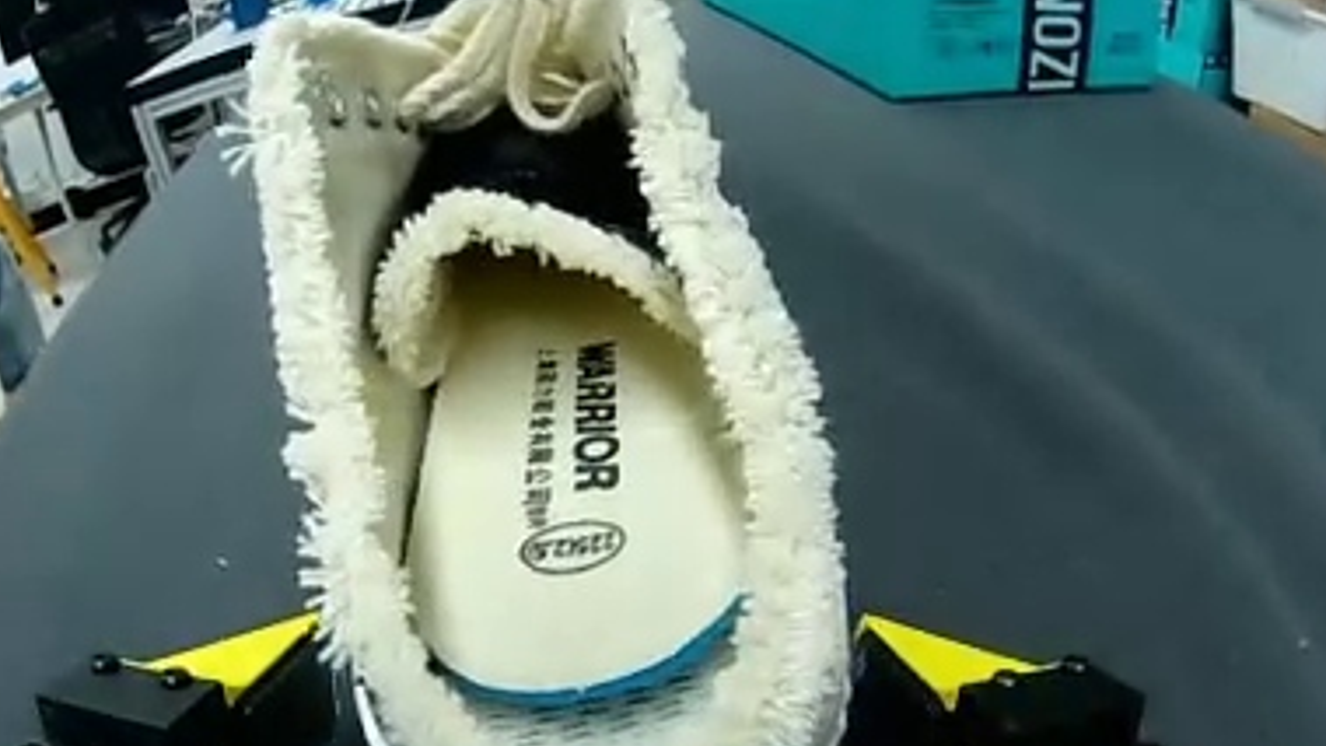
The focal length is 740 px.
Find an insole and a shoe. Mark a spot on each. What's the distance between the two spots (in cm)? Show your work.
Insole: pixel (575, 537), depth ≈ 10.2 cm
Shoe: pixel (558, 453), depth ≈ 11.7 cm
Difference in the image plane ≈ 1.0 cm
Depth difference = 11.7 - 10.2 = 1.5 cm
Straight-line distance = sqrt(difference in the image plane^2 + depth difference^2) = sqrt(1.0^2 + 1.5^2) = 1.8 cm
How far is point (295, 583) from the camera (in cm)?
14.9
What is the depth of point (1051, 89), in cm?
35.4
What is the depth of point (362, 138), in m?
0.135
